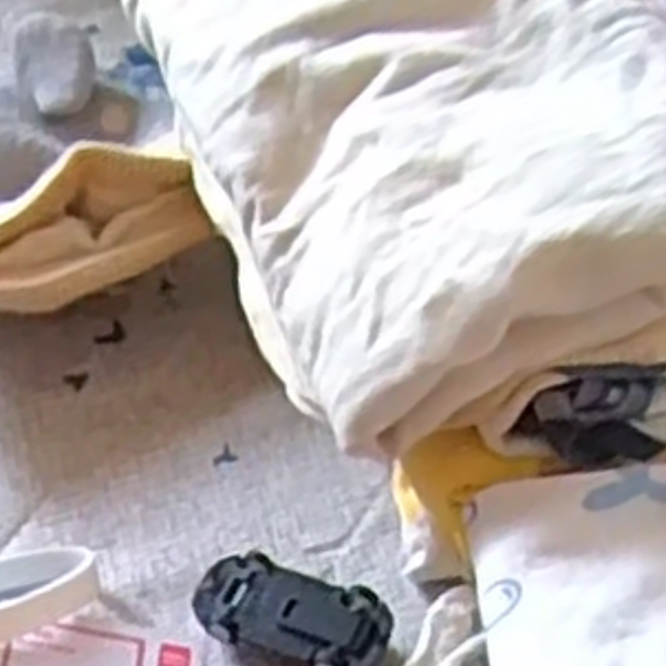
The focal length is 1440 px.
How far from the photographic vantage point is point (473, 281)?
0.394 meters

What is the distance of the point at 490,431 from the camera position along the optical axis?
0.441 m

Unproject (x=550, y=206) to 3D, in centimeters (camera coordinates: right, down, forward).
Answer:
(5.8, -3.4, 39.5)

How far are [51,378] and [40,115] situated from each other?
0.120 m

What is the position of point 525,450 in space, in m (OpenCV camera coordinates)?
(0.058, 0.036, 0.439)

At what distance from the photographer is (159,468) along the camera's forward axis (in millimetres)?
529

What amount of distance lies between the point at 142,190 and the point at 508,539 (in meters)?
0.231

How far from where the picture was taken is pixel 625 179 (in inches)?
15.45

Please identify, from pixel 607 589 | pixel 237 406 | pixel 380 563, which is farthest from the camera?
pixel 237 406

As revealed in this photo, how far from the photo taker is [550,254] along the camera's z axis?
0.385 meters

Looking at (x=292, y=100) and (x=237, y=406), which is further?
(x=237, y=406)

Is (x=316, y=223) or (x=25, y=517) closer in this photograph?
(x=316, y=223)

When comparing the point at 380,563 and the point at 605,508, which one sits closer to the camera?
the point at 605,508

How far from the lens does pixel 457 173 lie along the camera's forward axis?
0.418 metres

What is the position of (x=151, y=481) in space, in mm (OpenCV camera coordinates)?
(-67, 55, 524)

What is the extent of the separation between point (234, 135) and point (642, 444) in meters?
0.159

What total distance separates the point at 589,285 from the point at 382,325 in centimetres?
5.8

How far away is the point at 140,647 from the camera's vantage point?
0.451 meters

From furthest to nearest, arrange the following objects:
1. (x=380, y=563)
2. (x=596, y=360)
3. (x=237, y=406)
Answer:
(x=237, y=406) → (x=380, y=563) → (x=596, y=360)

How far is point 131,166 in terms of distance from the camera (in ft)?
1.809

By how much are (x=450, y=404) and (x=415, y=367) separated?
0.076 ft

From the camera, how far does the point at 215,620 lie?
0.462 metres

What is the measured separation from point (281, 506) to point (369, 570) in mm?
43
